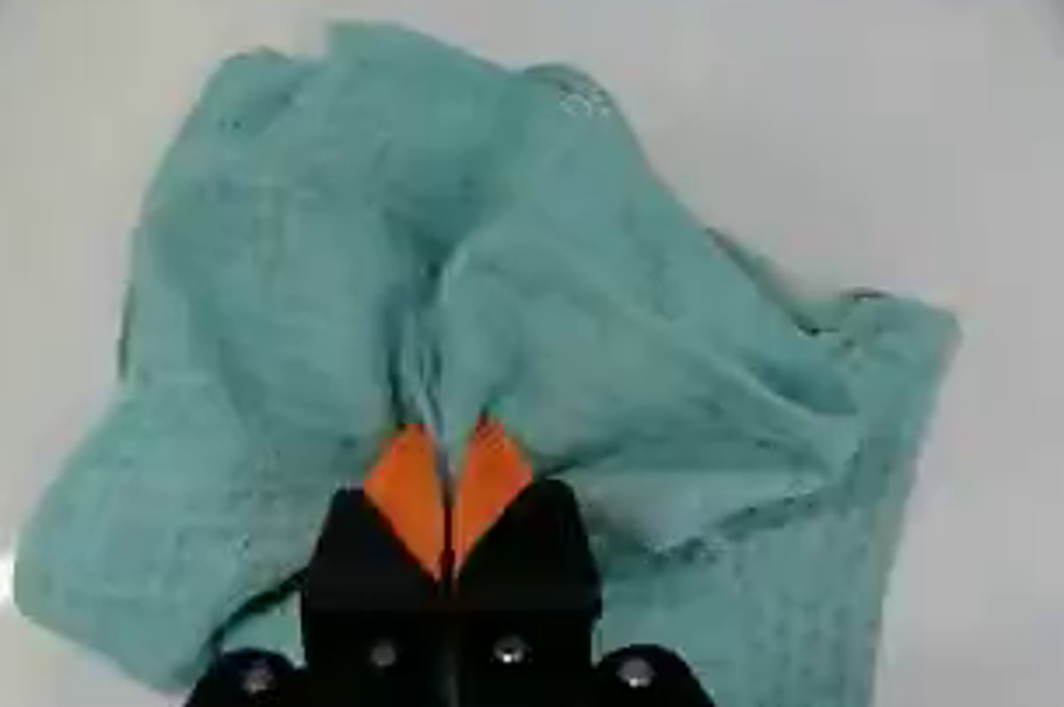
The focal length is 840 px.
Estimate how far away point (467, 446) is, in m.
0.157
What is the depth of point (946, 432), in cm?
21.9
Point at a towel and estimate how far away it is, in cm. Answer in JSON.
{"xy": [400, 229], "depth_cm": 19.0}
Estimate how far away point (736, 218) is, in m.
0.240
